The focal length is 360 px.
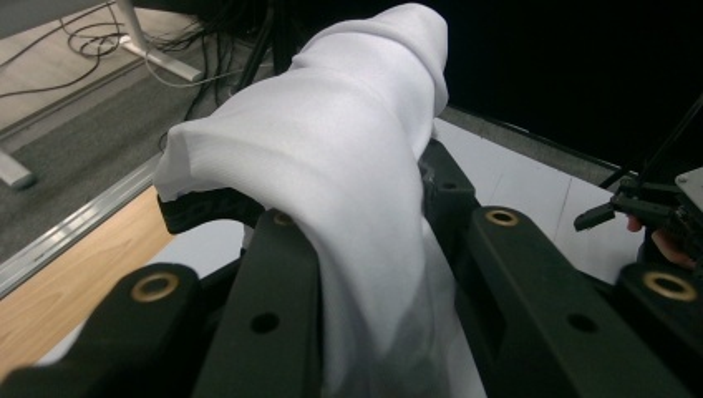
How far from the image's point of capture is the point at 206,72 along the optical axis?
1.743m

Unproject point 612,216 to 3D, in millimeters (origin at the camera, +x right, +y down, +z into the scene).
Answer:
(280, 18, 383)

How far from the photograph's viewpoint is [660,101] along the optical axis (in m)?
1.140

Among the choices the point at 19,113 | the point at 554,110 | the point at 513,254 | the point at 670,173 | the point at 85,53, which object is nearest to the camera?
the point at 513,254

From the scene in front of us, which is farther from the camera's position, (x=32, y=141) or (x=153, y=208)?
(x=32, y=141)

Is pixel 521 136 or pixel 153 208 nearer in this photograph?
pixel 153 208

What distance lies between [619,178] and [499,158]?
82.4cm

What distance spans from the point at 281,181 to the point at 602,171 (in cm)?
170.2

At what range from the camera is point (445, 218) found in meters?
0.091

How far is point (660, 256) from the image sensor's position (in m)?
0.391

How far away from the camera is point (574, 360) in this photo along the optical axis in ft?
0.155

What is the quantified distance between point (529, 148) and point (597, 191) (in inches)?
40.85

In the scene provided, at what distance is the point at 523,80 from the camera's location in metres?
1.303

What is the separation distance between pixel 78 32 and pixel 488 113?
2089mm

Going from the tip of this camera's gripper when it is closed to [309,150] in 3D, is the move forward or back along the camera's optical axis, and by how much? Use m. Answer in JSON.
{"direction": "back", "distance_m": 0.031}

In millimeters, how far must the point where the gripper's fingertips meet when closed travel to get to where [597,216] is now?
380

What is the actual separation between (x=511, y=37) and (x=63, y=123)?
1.741m

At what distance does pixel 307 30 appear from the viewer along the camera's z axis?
5.290ft

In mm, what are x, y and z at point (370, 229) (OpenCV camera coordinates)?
(4, 6, 75)

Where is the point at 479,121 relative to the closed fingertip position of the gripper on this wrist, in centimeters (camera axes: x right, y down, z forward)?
(55.1, -33.1, 144.8)

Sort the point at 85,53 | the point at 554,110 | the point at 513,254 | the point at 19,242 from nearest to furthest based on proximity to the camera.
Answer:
the point at 513,254 < the point at 19,242 < the point at 554,110 < the point at 85,53

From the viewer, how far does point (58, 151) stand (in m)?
1.353

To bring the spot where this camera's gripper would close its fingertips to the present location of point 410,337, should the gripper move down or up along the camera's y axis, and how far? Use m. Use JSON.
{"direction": "down", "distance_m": 0.034}

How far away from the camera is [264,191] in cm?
7.6

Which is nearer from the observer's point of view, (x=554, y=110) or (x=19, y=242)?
(x=19, y=242)

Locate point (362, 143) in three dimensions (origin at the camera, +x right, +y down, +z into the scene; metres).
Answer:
(0.002, -0.013, 0.083)

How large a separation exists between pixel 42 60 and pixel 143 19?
0.551 metres
